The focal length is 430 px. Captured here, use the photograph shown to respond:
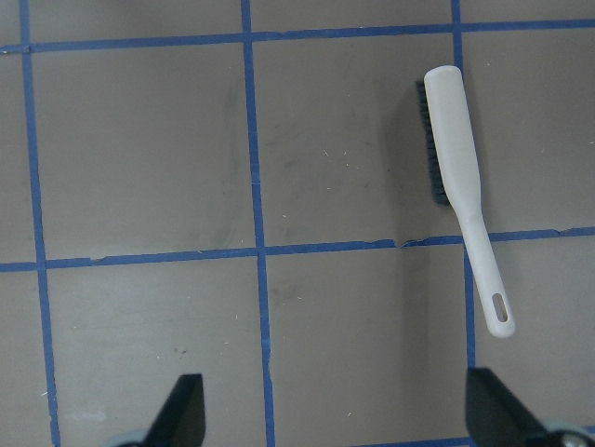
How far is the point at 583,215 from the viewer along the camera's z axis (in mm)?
497

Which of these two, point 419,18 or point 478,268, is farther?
point 419,18

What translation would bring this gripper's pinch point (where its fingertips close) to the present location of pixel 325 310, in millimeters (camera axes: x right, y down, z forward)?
(19, 39, 331)

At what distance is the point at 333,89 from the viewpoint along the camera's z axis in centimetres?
48.1

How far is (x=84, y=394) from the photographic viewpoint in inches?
19.13

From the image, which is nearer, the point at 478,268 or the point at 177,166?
the point at 478,268

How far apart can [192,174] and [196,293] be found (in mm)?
133

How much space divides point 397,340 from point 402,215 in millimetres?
143

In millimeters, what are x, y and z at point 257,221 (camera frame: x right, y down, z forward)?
(-47, -5, 484)

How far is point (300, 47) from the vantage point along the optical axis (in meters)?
0.48

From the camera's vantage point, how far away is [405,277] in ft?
1.62

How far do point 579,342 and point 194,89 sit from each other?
0.53 metres

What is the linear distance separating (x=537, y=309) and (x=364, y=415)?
0.771ft

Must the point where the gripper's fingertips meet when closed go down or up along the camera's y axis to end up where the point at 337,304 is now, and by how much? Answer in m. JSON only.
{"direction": "down", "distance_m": 0.032}

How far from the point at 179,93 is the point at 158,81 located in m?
0.03

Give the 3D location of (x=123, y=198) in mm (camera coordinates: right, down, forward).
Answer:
(-195, -29, 478)

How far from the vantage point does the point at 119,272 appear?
1.580 feet

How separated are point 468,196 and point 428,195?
0.191ft

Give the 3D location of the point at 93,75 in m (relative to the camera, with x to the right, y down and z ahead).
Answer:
(-0.225, -0.163, 0.471)

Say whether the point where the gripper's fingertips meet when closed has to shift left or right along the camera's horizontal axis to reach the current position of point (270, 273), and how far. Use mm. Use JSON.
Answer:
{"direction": "left", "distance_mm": 45}

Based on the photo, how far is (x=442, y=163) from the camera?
1.446 feet

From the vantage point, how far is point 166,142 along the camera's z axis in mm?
477

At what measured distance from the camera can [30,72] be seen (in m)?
0.47

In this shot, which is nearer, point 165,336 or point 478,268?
point 478,268

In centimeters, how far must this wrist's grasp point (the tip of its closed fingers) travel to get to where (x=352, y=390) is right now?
36.4
